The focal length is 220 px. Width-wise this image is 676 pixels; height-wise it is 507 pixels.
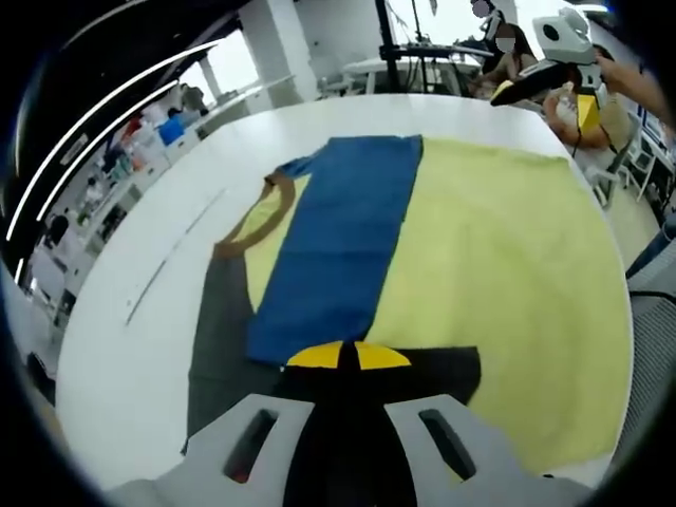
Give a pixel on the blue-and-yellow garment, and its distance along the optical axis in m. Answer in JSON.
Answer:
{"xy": [349, 254], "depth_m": 0.179}

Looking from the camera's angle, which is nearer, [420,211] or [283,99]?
[420,211]

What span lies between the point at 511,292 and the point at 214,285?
25.9 cm

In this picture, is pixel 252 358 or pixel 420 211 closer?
pixel 252 358

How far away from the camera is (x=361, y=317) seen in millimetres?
144

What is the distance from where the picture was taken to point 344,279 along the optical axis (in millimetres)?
165

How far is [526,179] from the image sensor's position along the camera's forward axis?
0.196 m

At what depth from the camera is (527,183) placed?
0.191 m

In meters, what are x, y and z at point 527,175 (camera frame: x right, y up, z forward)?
(0.222, 0.091, 0.198)

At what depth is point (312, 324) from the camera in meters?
0.146

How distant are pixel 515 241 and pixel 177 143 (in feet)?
7.984

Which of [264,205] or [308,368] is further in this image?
[264,205]

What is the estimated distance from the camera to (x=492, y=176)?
8.18 inches

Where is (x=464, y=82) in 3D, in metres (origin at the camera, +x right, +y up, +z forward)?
(0.925, 1.320, 1.224)

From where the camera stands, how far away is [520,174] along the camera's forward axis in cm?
20.2

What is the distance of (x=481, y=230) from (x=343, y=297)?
0.129 metres

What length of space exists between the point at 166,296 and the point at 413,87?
218.6 cm

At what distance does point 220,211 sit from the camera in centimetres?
28.5
